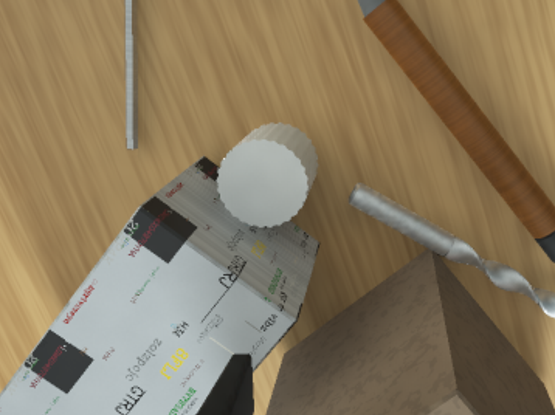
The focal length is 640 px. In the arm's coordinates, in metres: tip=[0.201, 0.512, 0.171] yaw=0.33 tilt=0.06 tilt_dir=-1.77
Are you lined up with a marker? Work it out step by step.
Marker: at (464, 118)
Going straight down, the gripper lands at: (405, 231)
Gap right in the image ≈ 0.019 m
Gap up in the image ≈ 0.043 m
Image right, in the arm's axes = (cos(yaw), sin(yaw)) = (cos(0.33), sin(0.33)) = (0.946, 0.324)
Image up, in the arm's axes = (-sin(yaw), cos(yaw)) = (-0.324, 0.946)
Move = gap right × image right + gap up × image up = 0.019 × (0.946, 0.324) + 0.043 × (-0.324, 0.946) = (0.004, 0.047) m
New position = tip + move = (0.201, 0.512) + (0.004, 0.047) = (0.205, 0.559) m
Distance to move = √(0.004² + 0.047²) = 0.047 m
Lined up (within 0.02 m)? 0.047 ≥ 0.02, so no
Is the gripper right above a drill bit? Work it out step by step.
Drill bit: at (451, 246)
Going straight down, the gripper lands at: (405, 231)
Gap right in the image ≈ 0.017 m
Gap up in the image ≈ -0.003 m
Image right, in the arm's axes = (cos(yaw), sin(yaw)) = (cos(0.33), sin(0.33)) = (0.946, 0.324)
Image up, in the arm's axes = (-sin(yaw), cos(yaw)) = (-0.324, 0.946)
Move = gap right × image right + gap up × image up = 0.017 × (0.946, 0.324) + (-0.003) × (-0.324, 0.946) = (0.017, 0.003) m
New position = tip + move = (0.201, 0.512) + (0.017, 0.003) = (0.218, 0.515) m
Distance to move = √(0.017² + 0.003²) = 0.017 m
Lined up (within 0.02 m)? 0.017 < 0.02, so yes
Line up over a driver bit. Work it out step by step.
Driver bit: at (130, 41)
Going straight down, the gripper lands at: (405, 231)
Gap right in the image ≈ -0.092 m
Gap up in the image ≈ 0.068 m
Image right, in the arm's axes = (cos(yaw), sin(yaw)) = (cos(0.33), sin(0.33)) = (0.946, 0.324)
Image up, in the arm's axes = (-sin(yaw), cos(yaw)) = (-0.324, 0.946)
Move = gap right × image right + gap up × image up = -0.092 × (0.946, 0.324) + 0.068 × (-0.324, 0.946) = (-0.109, 0.035) m
New position = tip + move = (0.201, 0.512) + (-0.109, 0.035) = (0.092, 0.547) m
Distance to move = √((-0.109)² + 0.035²) = 0.114 m
Lined up to begin with (within 0.02 m)? 0.114 ≥ 0.02, so no
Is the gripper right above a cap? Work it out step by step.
Cap: at (268, 175)
Going straight down, the gripper lands at: (405, 231)
Gap right in the image ≈ -0.043 m
Gap up in the image ≈ 0.029 m
Image right, in the arm's axes = (cos(yaw), sin(yaw)) = (cos(0.33), sin(0.33)) = (0.946, 0.324)
Image up, in the arm's axes = (-sin(yaw), cos(yaw)) = (-0.324, 0.946)
Move = gap right × image right + gap up × image up = -0.043 × (0.946, 0.324) + 0.029 × (-0.324, 0.946) = (-0.050, 0.014) m
New position = tip + move = (0.201, 0.512) + (-0.050, 0.014) = (0.151, 0.526) m
Distance to move = √((-0.050)² + 0.014²) = 0.052 m
Lined up (within 0.02 m)? 0.052 ≥ 0.02, so no
